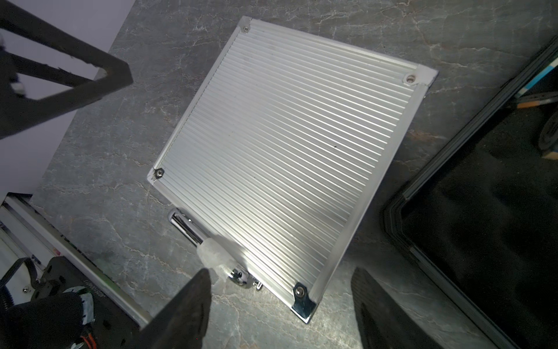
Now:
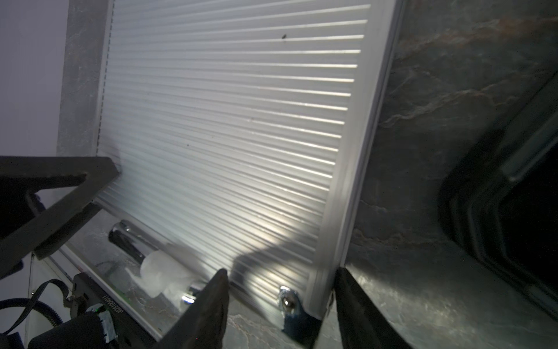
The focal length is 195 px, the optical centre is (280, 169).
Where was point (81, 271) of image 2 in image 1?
[58, 254]
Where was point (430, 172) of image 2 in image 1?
[378, 201]
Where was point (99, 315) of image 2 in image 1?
[81, 296]
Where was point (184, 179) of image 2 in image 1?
[236, 175]
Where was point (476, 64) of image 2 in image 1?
[403, 148]
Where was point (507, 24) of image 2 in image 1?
[417, 133]
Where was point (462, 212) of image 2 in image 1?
[387, 213]
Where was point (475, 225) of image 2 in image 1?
[391, 218]
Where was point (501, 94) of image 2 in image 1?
[413, 166]
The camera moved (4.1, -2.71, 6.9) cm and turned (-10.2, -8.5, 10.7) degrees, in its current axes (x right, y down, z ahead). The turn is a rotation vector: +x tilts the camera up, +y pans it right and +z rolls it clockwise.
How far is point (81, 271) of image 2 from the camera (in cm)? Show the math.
Match in image 1: (58, 254)
Lens distortion: small, but non-square pixels can throw off triangulation
Depth by eye ≈ 31.0 cm
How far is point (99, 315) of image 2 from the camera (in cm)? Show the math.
Match in image 1: (81, 296)
Lens distortion: small, but non-square pixels can throw off triangulation
Depth by eye ≈ 25.3 cm
